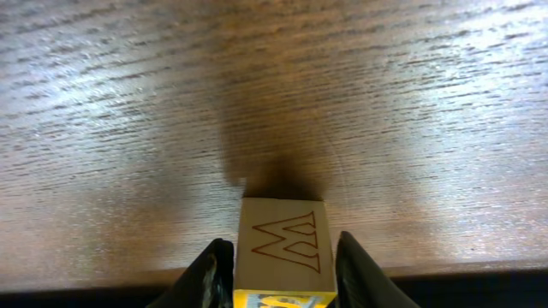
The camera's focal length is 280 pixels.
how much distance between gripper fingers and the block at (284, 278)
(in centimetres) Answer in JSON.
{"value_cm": 1.6}

